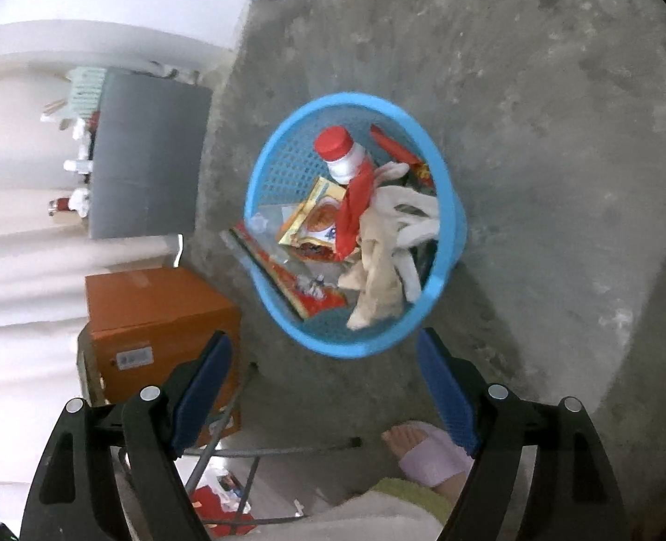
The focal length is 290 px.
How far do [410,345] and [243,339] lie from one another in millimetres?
501

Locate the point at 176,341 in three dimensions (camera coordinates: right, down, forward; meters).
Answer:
(-0.375, 0.174, 0.608)

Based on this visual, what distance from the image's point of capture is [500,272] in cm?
38.5

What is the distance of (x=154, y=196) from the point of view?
765 mm

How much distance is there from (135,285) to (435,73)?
0.93 meters

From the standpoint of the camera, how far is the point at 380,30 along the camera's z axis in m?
0.43

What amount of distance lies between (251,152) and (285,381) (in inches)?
24.06

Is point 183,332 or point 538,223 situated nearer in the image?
point 538,223

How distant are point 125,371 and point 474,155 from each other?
81.2cm

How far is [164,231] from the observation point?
0.83 m

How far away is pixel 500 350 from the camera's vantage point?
1.284 feet

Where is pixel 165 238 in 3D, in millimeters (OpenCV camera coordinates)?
(-650, -123, 984)

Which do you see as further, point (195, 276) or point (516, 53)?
point (195, 276)

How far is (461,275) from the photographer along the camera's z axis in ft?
1.39

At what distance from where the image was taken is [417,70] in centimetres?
41.1

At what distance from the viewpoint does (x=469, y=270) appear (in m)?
0.41

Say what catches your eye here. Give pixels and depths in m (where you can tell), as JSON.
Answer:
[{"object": "pink slipper", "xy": [429, 454]}, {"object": "orange cardboard box", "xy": [155, 319], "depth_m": 0.582}, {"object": "yellow snack wrapper", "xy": [315, 217]}, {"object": "blue mesh basket", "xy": [271, 161]}, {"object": "red cap", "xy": [341, 152]}, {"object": "grey cabinet", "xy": [146, 156], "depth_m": 0.698}]

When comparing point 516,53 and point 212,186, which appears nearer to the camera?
point 516,53
